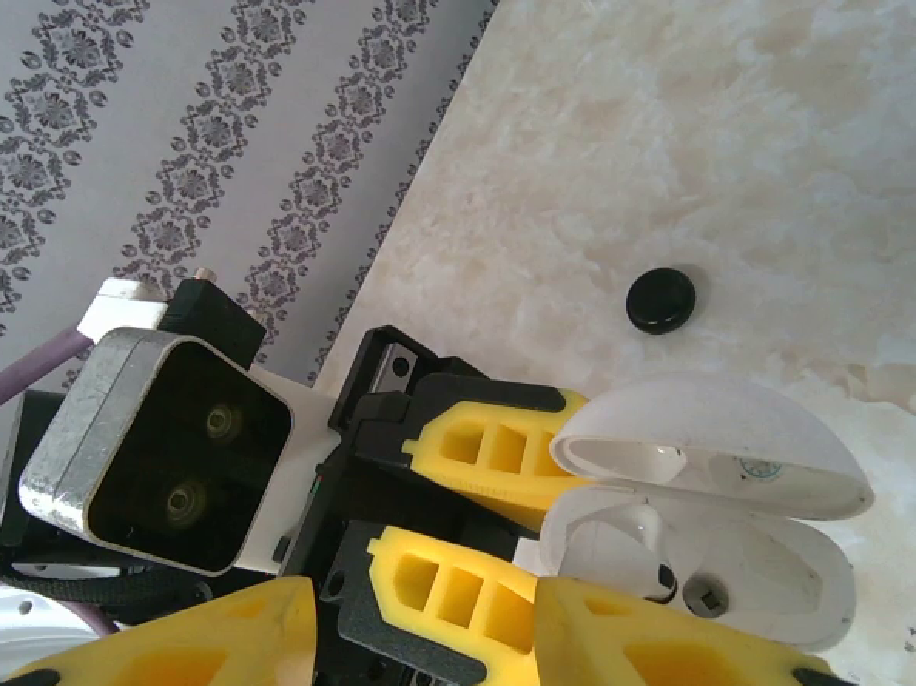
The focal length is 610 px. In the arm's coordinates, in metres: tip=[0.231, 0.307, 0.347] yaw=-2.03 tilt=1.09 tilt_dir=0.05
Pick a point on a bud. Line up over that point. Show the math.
Bud: pixel (631, 546)
Spot straight below the gripper: (861, 635)
Error right in the picture: about 0.022 m, after correcting for the viewing angle (in raw pixels, the point is left of the landing spot)
Error up in the picture: about 0.010 m
Picture right, in the arm's axes = (cos(yaw), sin(yaw)) = (cos(-2.03), sin(-2.03)) = (-0.443, -0.896)
Picture up, in the arm's axes = (-sin(yaw), cos(yaw)) = (0.896, -0.443)
Move = error right * picture right + error up * picture up = 0.022 * (-0.443, -0.896) + 0.010 * (0.896, -0.443) = (-0.001, -0.024) m
Target = tip + move = (0.231, 0.307) + (-0.001, -0.024) = (0.230, 0.283) m
Distance to move = sqrt((-0.001)^2 + (-0.024)^2) = 0.024 m
Lined up before the move (within 0.02 m)? 0.024 >= 0.02, so no
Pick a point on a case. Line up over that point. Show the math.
Case: pixel (762, 578)
Spot straight below the gripper: (861, 635)
Error right in the picture: about 0.038 m, after correcting for the viewing angle (in raw pixels, the point is left of the landing spot)
Error up in the picture: about 0.003 m
Picture right, in the arm's axes = (cos(yaw), sin(yaw)) = (cos(-2.03), sin(-2.03)) = (-0.443, -0.896)
Picture up, in the arm's axes = (-sin(yaw), cos(yaw)) = (0.896, -0.443)
Move = error right * picture right + error up * picture up = 0.038 * (-0.443, -0.896) + 0.003 * (0.896, -0.443) = (-0.014, -0.035) m
Target = tip + move = (0.231, 0.307) + (-0.014, -0.035) = (0.217, 0.272) m
Distance to move = sqrt((-0.014)^2 + (-0.035)^2) = 0.038 m
Lined up before the move (within 0.02 m)? 0.038 >= 0.02, so no
